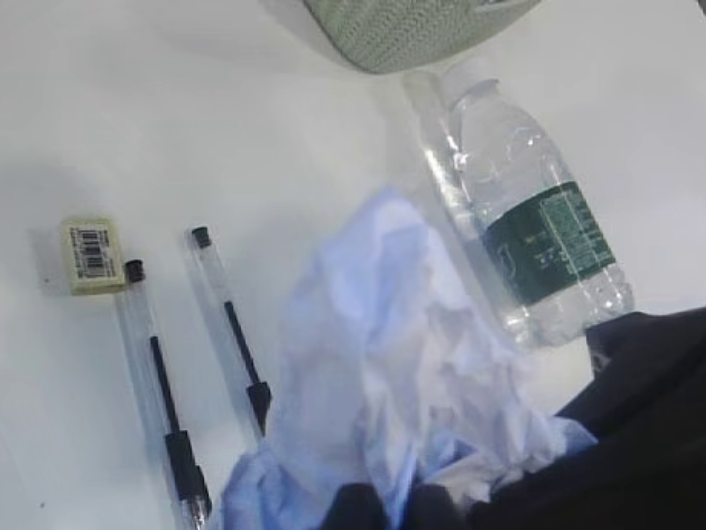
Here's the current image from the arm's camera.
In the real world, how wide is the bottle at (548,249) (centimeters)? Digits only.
6.1

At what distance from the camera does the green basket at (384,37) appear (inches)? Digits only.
16.6

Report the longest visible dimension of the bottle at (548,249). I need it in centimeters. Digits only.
18.7

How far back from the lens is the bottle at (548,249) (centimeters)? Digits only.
43.1

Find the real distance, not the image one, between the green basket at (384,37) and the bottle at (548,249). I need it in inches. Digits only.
5.9

